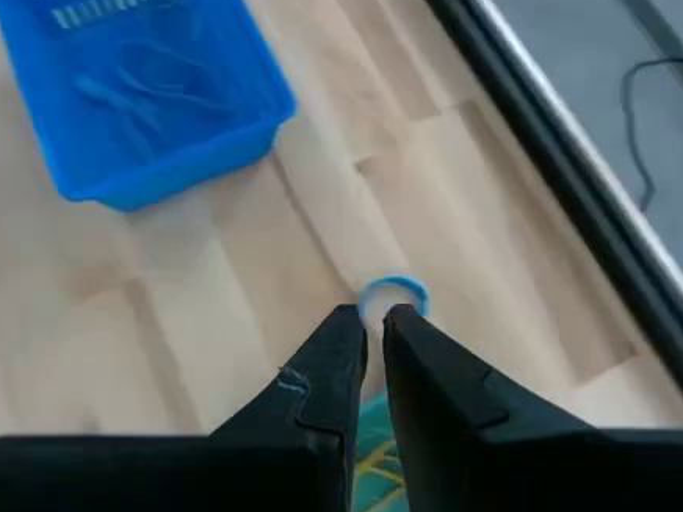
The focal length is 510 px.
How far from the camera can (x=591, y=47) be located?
1380 millimetres

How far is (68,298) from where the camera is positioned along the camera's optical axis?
0.26 metres

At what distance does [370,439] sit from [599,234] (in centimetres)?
16.5

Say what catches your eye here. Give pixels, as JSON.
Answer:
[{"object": "small blue band", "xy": [392, 293]}]

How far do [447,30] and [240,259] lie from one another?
0.20m

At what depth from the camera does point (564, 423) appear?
62mm

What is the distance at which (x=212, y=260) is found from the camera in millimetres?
271

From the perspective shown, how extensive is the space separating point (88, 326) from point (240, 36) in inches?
6.66

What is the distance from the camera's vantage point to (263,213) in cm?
28.1

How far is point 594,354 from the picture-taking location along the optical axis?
0.890 feet

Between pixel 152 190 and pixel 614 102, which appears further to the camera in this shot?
pixel 614 102

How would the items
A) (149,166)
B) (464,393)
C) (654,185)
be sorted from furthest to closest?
(654,185) > (149,166) > (464,393)

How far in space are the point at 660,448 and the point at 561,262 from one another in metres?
0.27

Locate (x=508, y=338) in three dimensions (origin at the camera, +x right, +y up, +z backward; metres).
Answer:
(0.088, -0.043, -0.270)

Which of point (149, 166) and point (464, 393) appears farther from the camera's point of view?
point (149, 166)

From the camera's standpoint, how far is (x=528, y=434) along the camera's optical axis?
5.9 cm

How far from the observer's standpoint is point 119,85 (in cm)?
29.4

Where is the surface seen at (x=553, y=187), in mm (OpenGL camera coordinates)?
(122, 40, -294)
